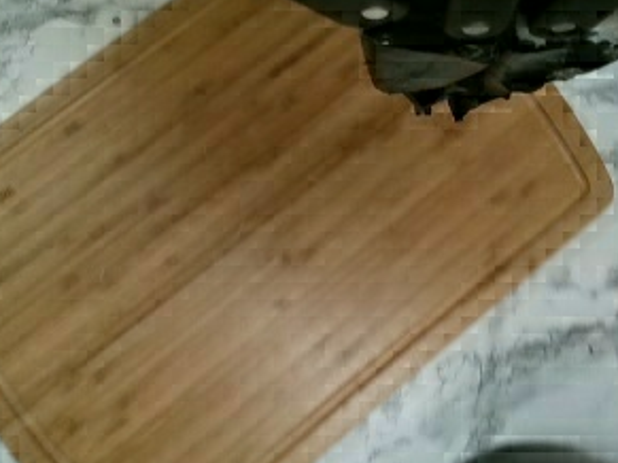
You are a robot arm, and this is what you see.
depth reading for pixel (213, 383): 41.9 cm.
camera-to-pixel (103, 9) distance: 47.0 cm.
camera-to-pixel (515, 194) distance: 43.9 cm.
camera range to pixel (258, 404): 41.8 cm.
